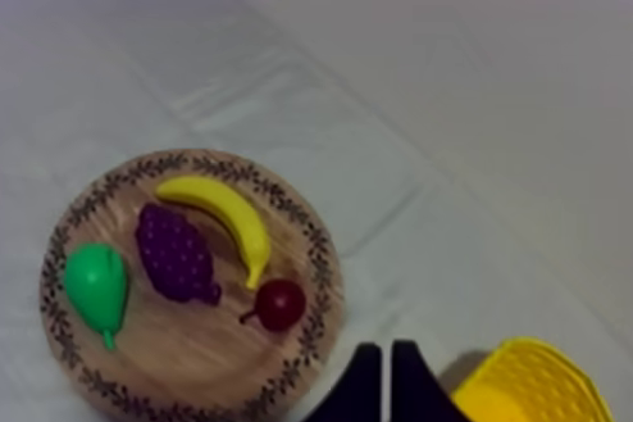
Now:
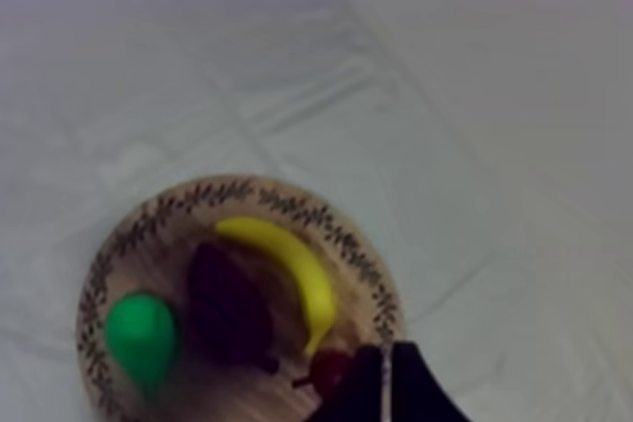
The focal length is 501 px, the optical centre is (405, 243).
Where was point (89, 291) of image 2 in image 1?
[49, 260]
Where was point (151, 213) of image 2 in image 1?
[101, 189]
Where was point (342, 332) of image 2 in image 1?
[280, 268]
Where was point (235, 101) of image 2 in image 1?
[164, 99]
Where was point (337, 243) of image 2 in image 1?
[265, 193]
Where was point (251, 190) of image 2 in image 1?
[186, 160]
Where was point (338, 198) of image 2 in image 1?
[262, 160]
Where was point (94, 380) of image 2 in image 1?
[56, 336]
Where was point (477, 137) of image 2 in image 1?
[379, 99]
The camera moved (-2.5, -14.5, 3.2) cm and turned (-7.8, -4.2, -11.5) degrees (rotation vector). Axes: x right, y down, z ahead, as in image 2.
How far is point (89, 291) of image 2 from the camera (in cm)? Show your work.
Match in image 1: (49, 260)
Lens distortion: too large to triangulate
Depth ≈ 37.2 cm
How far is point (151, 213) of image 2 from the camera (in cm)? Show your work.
Match in image 1: (101, 189)
Lens distortion: too large to triangulate
Depth ≈ 41.1 cm
